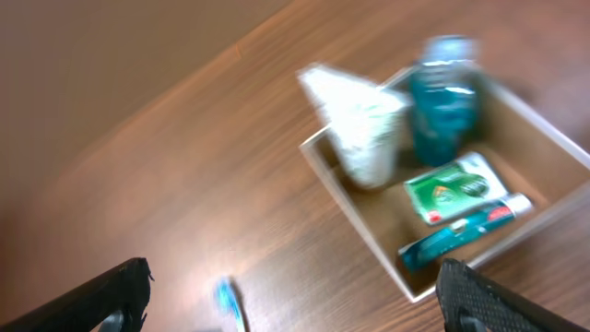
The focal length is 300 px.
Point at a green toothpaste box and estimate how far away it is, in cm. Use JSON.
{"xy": [455, 188], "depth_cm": 32.7}
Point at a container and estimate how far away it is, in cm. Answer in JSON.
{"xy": [539, 162], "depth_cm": 29.4}
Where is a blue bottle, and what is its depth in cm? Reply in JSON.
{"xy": [441, 88], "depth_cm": 25.1}
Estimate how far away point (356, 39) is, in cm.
47.5
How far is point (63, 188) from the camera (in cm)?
58.5
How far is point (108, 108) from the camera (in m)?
0.540
